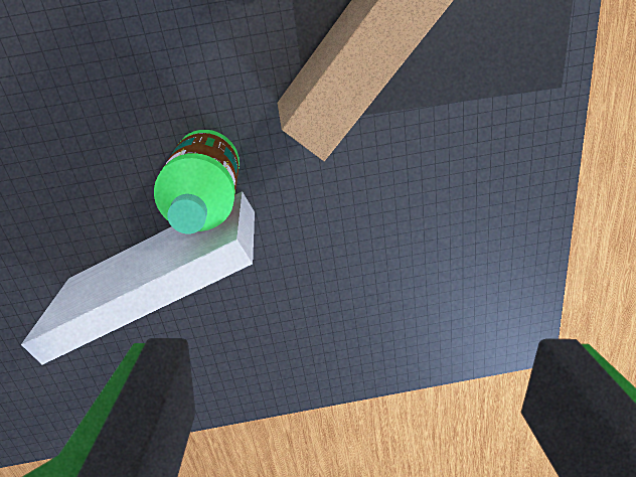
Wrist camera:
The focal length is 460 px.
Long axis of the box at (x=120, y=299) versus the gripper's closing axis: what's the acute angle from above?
27 deg

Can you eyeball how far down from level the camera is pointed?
63 deg

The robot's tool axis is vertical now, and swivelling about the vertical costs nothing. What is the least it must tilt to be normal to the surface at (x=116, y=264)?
90 deg

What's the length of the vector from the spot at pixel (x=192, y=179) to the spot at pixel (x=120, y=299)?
140 millimeters

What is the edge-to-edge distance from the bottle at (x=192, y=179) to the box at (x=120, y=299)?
13 millimeters

